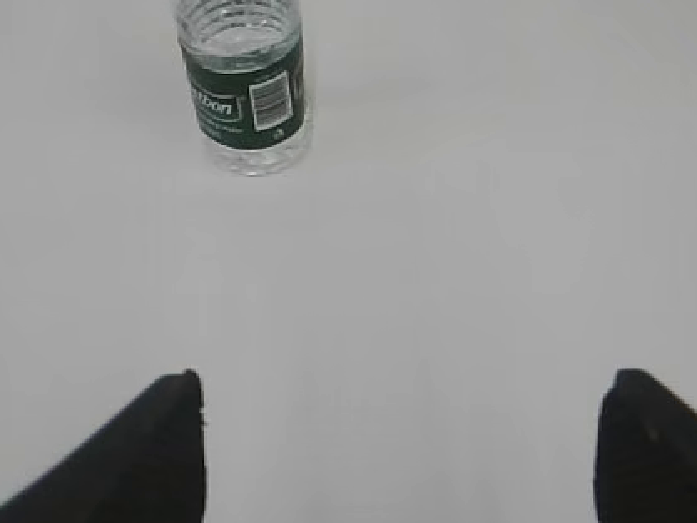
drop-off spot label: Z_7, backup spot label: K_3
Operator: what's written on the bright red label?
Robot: the label is actually dark green, not red, and the part of the text that shows ends in something like "bon".
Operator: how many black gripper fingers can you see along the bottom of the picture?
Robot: there are two of them.
Operator: What distance is the bottle near 243,32 from the camera at in cm? Roughly is fine. Say it as you would aloud.
Robot: thirty-eight centimetres
Operator: Give me the depth of the spot at pixel 465,298. Measure in cm. Roughly is fine. Say it as you would aloud.
Robot: forty-one centimetres
Operator: checking depth order, the spot at pixel 271,60 or the spot at pixel 358,92 nearer the camera?
Robot: the spot at pixel 271,60
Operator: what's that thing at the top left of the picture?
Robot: a clear plastic bottle
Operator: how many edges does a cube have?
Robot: a cube has 12 edges.
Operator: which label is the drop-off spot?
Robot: the drop-off spot is labelled Z_7.
Operator: How much is the distance from the bottle near 243,32 to the spot at pixel 336,472 in cm? Roughly is fine. Say it as you would aloud.
Robot: twenty centimetres
